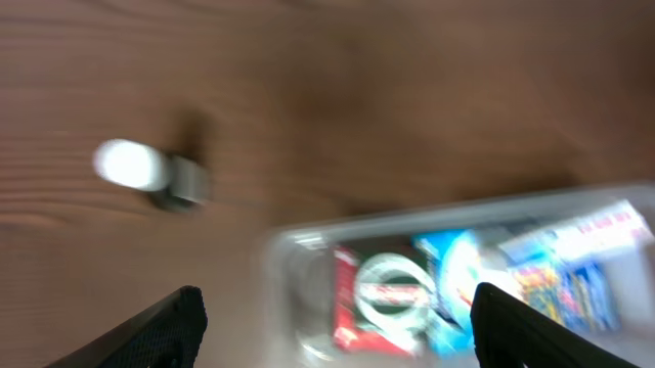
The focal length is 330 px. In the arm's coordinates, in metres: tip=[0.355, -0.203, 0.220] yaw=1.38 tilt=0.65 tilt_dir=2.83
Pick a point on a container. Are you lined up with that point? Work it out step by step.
Container: at (299, 260)
Spot straight below the gripper: (306, 264)
Error right in the picture ≈ -0.007 m
Error up in the picture ≈ 0.004 m
Picture right, in the arm's axes = (cos(yaw), sin(yaw)) = (cos(1.38), sin(1.38)) = (0.190, 0.982)
Picture up, in the arm's axes = (-sin(yaw), cos(yaw)) = (-0.982, 0.190)
Move = error right * picture right + error up * picture up = -0.007 * (0.190, 0.982) + 0.004 * (-0.982, 0.190) = (-0.005, -0.006) m
New position = tip + move = (0.355, -0.203) + (-0.005, -0.006) = (0.350, -0.209) m
Length of the move = sqrt((-0.005)^2 + (-0.006)^2) = 0.008 m
Lined up (within 0.02 m)? 0.008 < 0.02, so yes
